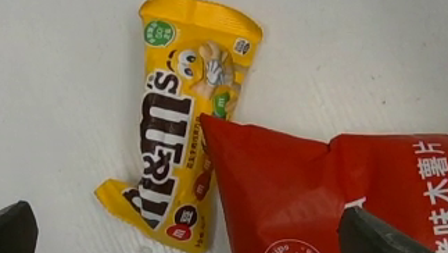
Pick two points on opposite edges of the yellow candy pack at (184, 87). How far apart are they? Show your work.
True size ≈ 12.3 cm
Endpoints: (148, 235), (206, 1)
Size in pixels = sqrt((206 - 148)^2 + (235 - 1)^2) = 241 px
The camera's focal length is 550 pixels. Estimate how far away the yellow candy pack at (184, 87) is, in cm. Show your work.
Distance = focal length * true size / size in pixels = 550 * 12.3 / 241 = 28.1 cm
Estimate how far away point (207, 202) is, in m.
0.28
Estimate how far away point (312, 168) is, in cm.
22.6
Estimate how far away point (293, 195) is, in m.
0.22
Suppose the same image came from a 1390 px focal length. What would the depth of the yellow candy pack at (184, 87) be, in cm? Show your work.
Distance = focal length * true size / size in pixels = 1390 * 12.3 / 241 = 70.9 cm
